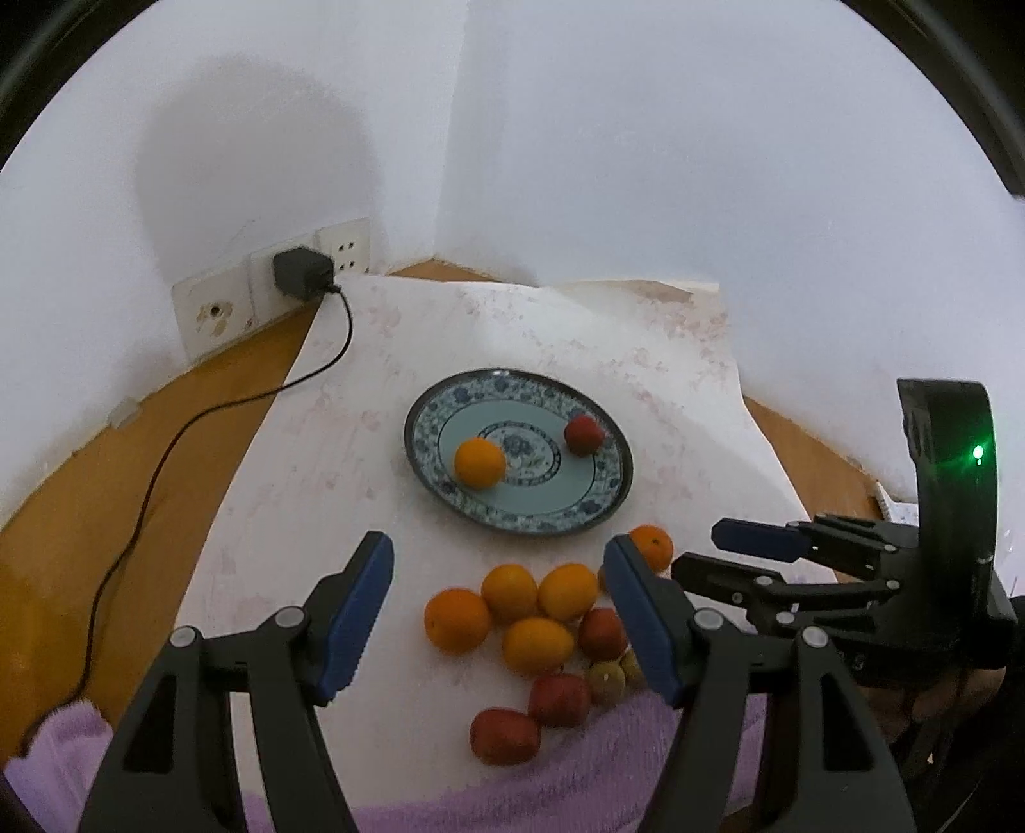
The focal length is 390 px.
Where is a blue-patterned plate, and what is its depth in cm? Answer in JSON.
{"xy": [553, 490], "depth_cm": 28.3}
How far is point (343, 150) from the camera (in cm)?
34.0
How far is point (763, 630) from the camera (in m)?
0.105
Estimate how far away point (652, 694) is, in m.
0.178
